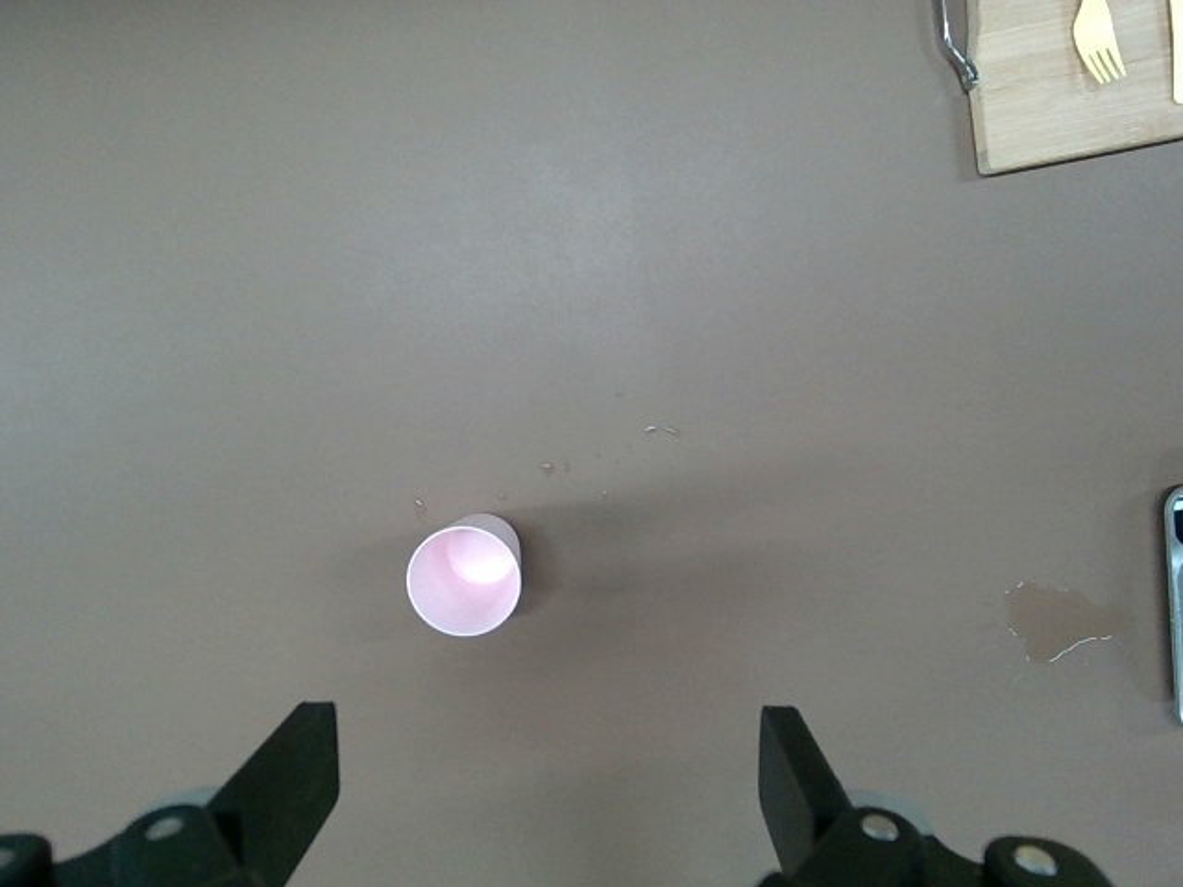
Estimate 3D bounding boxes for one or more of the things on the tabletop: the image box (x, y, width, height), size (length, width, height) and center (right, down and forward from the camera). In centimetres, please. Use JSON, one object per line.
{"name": "pink cup", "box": [407, 514, 114, 124], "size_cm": [8.0, 7.4, 7.1], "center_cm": [-8.9, 8.7, 52.2]}

